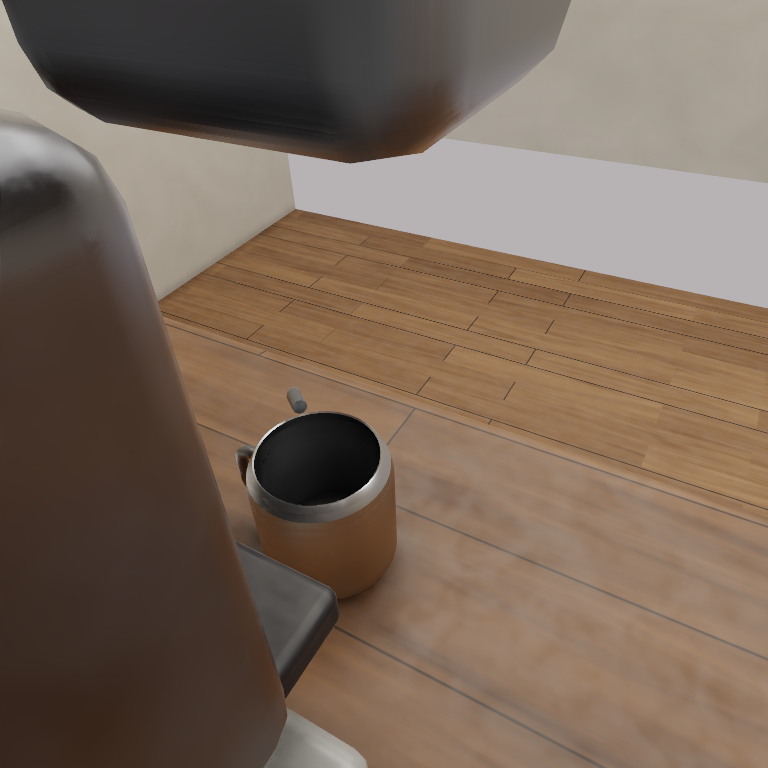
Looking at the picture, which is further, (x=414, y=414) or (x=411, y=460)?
(x=414, y=414)

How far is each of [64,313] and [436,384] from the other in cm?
196.2

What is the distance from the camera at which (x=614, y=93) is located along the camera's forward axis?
3256 mm

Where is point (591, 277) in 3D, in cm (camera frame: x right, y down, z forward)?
(83.1, -42.7, 254.3)

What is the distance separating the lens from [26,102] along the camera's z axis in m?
1.891

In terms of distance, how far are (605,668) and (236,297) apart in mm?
2315

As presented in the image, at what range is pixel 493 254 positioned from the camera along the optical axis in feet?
8.947

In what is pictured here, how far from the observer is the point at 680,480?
5.632 feet

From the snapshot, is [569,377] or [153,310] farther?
[569,377]

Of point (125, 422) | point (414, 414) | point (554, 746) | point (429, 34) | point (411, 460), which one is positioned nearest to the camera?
point (429, 34)

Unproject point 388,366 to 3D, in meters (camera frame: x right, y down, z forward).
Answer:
(0.015, -0.060, 2.163)

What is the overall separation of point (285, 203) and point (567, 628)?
2914mm

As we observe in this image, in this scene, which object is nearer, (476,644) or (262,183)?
(476,644)

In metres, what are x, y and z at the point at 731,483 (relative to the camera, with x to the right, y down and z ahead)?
(0.931, 0.267, 1.700)

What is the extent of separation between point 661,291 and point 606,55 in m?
1.483

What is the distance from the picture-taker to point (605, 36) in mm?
3129

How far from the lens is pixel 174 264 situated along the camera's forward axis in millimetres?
2586

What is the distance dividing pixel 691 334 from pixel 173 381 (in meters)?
2.348

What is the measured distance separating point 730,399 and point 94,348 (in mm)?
2138

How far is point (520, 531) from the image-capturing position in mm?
526

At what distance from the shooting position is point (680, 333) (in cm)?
222.7

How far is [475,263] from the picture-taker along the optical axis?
2675mm

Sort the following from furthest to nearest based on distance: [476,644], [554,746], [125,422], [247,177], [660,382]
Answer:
[247,177] > [660,382] > [476,644] > [554,746] > [125,422]
